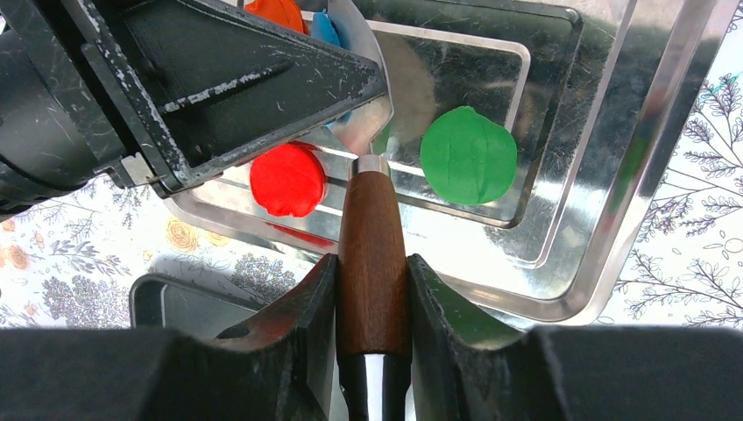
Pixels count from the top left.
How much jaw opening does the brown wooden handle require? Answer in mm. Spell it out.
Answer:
Twenty-two millimetres.
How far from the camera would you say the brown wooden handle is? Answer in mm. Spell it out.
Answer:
One hundred fourteen millimetres.
